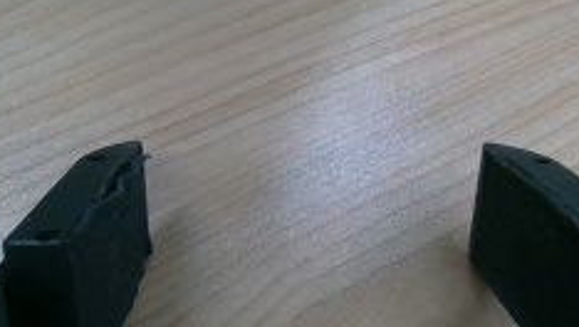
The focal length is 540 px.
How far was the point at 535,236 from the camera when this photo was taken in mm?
78

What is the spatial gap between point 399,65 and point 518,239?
61 mm

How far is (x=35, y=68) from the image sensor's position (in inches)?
4.90

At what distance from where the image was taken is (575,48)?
13.7cm

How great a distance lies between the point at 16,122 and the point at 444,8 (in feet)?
0.358

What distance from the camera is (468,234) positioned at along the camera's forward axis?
0.111m

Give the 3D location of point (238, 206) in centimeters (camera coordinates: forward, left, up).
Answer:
(11.0, 1.1, -0.9)

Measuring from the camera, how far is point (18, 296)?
0.212 ft

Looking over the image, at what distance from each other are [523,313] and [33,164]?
0.097 meters

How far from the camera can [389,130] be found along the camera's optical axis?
12.2 centimetres

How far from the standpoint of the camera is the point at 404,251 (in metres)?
0.108

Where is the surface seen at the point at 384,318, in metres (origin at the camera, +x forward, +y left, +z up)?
(0.102, -0.018, -0.029)

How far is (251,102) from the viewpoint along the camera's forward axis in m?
0.123

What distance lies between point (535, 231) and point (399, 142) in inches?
1.83

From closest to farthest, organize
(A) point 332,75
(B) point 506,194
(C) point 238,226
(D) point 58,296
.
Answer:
(D) point 58,296
(B) point 506,194
(C) point 238,226
(A) point 332,75

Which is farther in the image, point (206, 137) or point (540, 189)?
point (206, 137)

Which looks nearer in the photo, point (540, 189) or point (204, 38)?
point (540, 189)

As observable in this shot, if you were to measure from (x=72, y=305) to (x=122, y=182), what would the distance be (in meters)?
0.022

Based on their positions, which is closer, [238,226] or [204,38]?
[238,226]

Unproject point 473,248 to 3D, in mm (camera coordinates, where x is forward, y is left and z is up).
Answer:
(109, -36, -17)

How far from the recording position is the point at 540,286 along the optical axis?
0.252ft

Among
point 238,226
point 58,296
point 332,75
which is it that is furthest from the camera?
point 332,75

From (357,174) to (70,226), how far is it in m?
0.065
